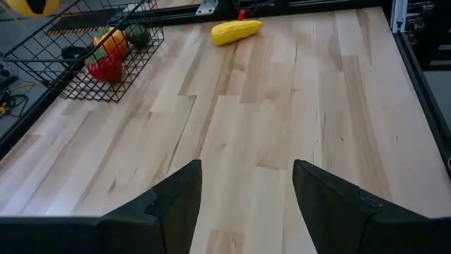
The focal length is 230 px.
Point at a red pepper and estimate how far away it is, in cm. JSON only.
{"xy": [103, 68], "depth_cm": 48.5}
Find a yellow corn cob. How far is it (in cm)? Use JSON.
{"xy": [230, 31], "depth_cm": 51.0}
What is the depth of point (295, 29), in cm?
51.7
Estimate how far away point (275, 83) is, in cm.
42.3
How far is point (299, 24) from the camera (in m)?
0.528
